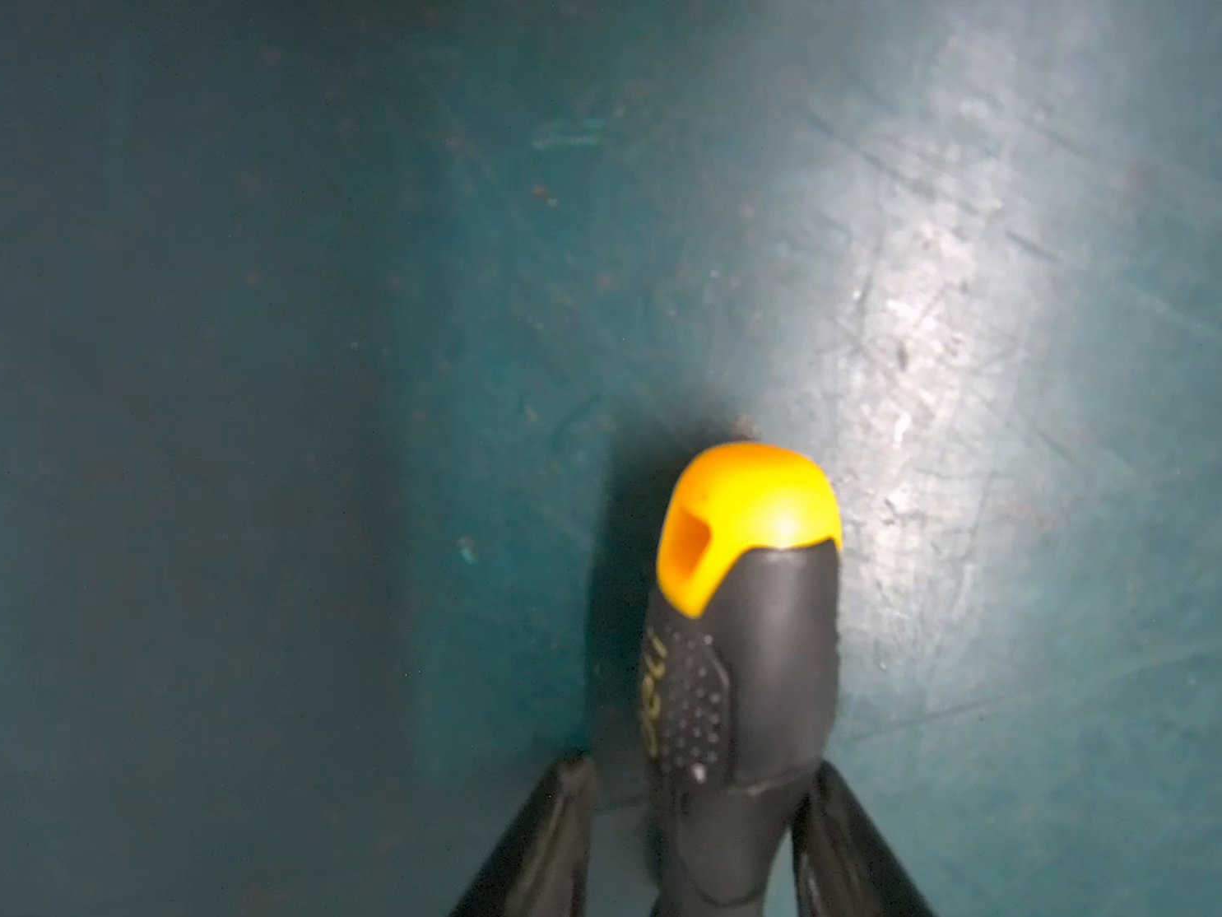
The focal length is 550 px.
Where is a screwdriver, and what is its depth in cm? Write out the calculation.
Pixel: (737, 640)
Opposite edges: (639, 713), (833, 719)
Apparent size = √((833 - 639)² + (719 - 713)²) = 194 px
Real size ≈ 2.7 cm
Depth = focal length × real size / apparent size = 550 × 2.7 / 194 = 7.7 cm
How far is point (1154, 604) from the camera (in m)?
0.099
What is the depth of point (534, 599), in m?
0.089
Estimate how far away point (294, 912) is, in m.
0.098
